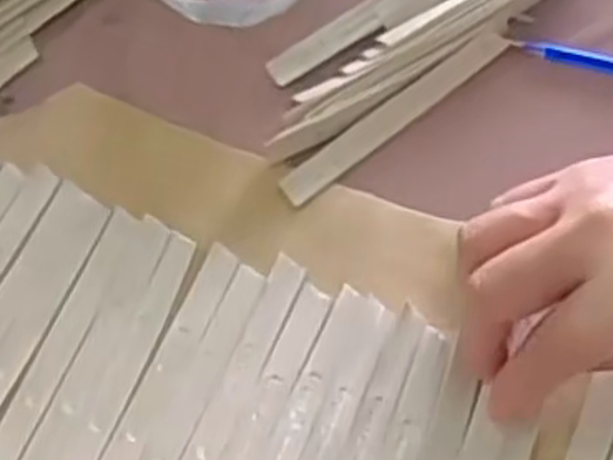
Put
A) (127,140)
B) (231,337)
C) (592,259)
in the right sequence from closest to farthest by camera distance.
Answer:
(592,259) < (231,337) < (127,140)

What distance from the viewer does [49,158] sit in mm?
398

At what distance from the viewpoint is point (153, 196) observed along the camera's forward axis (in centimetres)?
38.8

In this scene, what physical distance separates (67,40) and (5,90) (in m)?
0.04

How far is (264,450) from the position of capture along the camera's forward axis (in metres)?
0.34

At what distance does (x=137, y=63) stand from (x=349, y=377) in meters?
0.17

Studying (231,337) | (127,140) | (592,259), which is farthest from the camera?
(127,140)

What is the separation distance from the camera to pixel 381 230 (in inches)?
15.05

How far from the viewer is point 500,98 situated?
0.40 m

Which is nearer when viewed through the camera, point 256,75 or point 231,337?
point 231,337

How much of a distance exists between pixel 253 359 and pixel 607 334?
0.425ft

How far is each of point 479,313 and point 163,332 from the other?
0.398 ft

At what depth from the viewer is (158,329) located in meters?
0.36

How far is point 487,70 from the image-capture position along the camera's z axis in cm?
40.8

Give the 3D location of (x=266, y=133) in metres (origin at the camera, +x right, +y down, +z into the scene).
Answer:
(-0.017, -0.040, 0.402)

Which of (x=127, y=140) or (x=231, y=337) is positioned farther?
(x=127, y=140)

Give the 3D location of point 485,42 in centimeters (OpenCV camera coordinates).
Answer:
(7.8, -8.1, 41.1)

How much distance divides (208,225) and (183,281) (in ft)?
0.08

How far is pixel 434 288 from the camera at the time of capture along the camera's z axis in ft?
1.21

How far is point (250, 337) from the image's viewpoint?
363 millimetres

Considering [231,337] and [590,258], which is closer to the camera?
[590,258]

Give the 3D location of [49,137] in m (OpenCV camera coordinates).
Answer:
(-0.107, -0.039, 0.402)

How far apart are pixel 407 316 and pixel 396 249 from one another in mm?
30
